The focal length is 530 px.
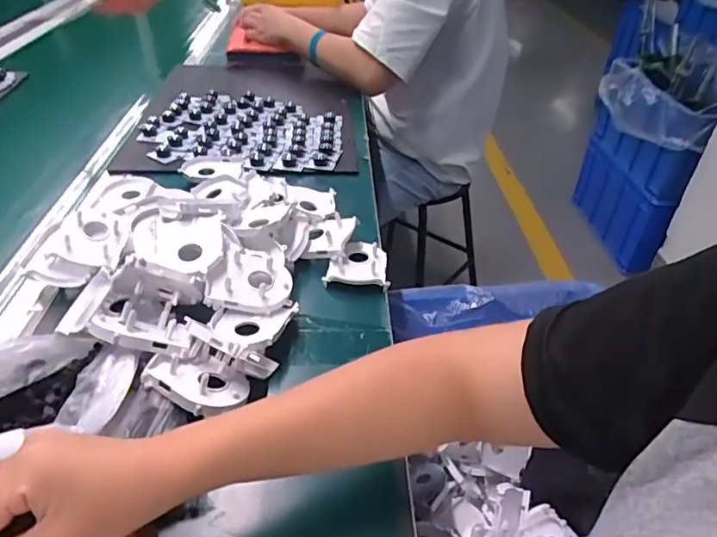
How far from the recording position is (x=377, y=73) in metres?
0.99

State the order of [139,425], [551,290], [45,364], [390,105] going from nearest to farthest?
[139,425] < [45,364] < [551,290] < [390,105]

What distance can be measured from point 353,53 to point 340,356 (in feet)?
2.19

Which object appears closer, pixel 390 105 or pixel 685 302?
pixel 685 302

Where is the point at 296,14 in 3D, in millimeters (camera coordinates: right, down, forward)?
(-125, -517, 1077)

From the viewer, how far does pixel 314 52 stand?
1.02 m

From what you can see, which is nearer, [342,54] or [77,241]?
[77,241]

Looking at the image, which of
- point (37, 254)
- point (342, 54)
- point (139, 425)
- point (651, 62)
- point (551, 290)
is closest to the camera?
point (139, 425)

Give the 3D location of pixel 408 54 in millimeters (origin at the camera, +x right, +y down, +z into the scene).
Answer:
(88, -376, 931)

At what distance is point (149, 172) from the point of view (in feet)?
2.41

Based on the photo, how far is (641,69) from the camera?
1468 mm

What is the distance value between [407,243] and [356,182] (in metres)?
0.98

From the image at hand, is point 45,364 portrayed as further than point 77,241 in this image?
No

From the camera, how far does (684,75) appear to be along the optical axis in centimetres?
146.7

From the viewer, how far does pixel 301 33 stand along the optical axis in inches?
42.42

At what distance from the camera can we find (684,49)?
1.49 m

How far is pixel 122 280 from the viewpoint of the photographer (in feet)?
1.59

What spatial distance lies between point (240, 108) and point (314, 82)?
237 mm

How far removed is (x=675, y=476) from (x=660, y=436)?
1.8 cm

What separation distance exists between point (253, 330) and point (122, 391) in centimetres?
13.4

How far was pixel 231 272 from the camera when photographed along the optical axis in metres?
0.51

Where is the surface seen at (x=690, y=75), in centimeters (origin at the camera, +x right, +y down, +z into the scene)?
(91.2, -53.1, 145.5)

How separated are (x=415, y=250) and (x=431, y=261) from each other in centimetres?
6.8
